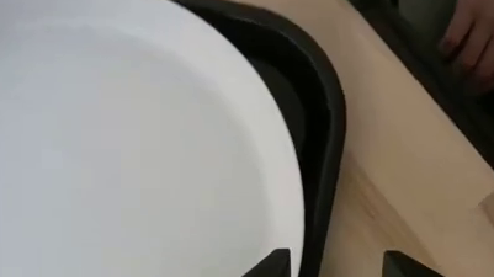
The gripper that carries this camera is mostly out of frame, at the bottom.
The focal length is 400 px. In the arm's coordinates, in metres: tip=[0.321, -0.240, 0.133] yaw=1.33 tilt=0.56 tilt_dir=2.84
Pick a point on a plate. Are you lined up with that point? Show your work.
Plate: at (105, 195)
Where the gripper would land: (310, 274)
Gap right in the picture ≈ -0.128 m
Gap up in the picture ≈ 0.049 m
Picture right, in the arm's axes = (cos(yaw), sin(yaw)) = (cos(1.33), sin(1.33)) = (0.238, 0.971)
Picture up, in the arm's axes = (-sin(yaw), cos(yaw)) = (-0.971, 0.238)
Move = gap right × picture right + gap up × picture up = -0.128 × (0.238, 0.971) + 0.049 × (-0.971, 0.238) = (-0.078, -0.113) m
New position = tip + move = (0.321, -0.240) + (-0.078, -0.113) = (0.243, -0.353) m
Distance to move = √((-0.078)² + (-0.113)²) = 0.137 m
Lined up (within 0.02 m)? 0.137 ≥ 0.02, so no
